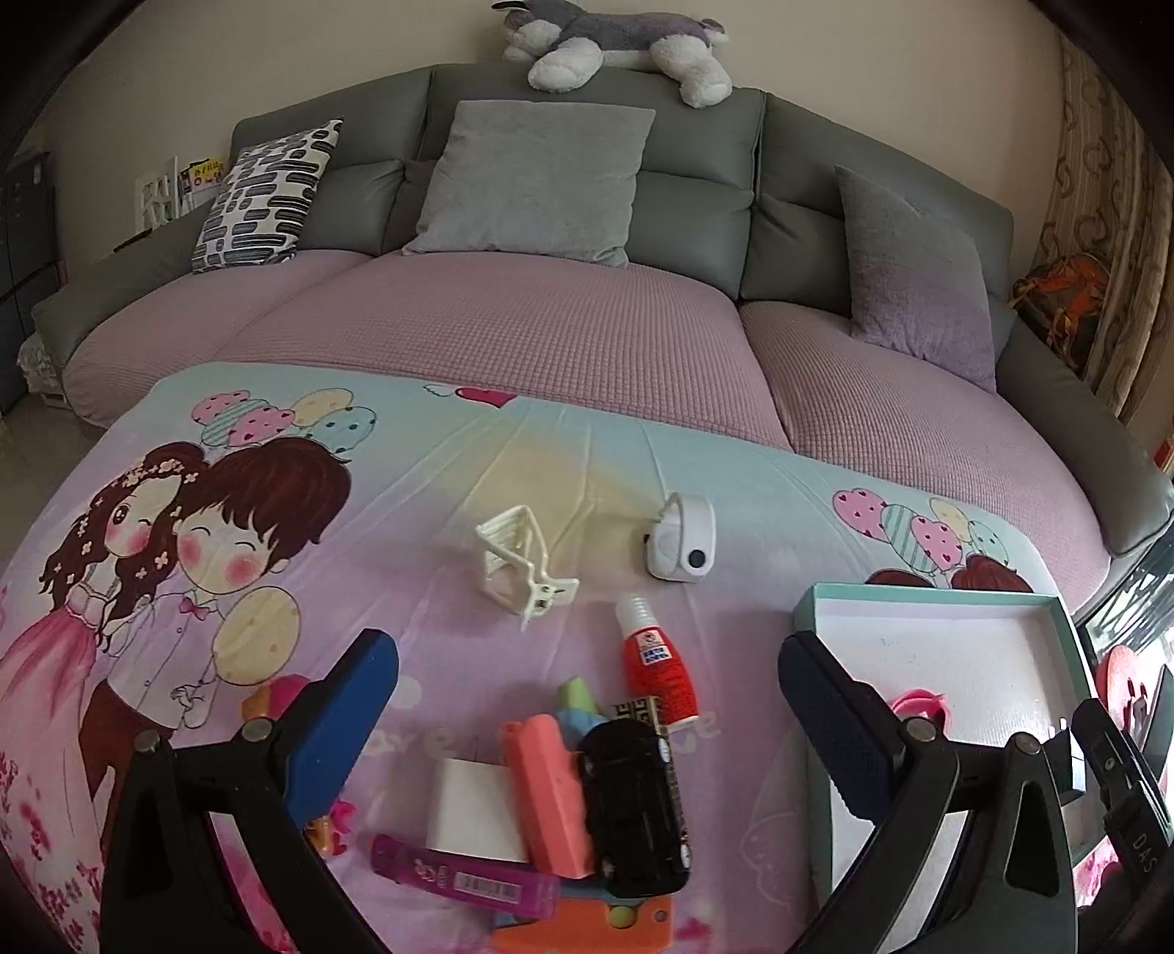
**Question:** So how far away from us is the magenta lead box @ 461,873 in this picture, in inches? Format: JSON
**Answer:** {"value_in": 4.9}

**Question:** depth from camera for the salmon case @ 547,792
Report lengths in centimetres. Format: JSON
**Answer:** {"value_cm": 14.2}

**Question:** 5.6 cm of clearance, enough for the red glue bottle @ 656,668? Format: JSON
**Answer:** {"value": true}

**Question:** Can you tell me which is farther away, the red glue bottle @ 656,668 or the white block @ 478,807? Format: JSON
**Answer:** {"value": "red glue bottle"}

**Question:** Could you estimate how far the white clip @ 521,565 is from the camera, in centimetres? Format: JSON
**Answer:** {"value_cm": 20.2}

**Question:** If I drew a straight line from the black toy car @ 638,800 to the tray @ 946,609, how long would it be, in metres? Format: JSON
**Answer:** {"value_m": 0.255}

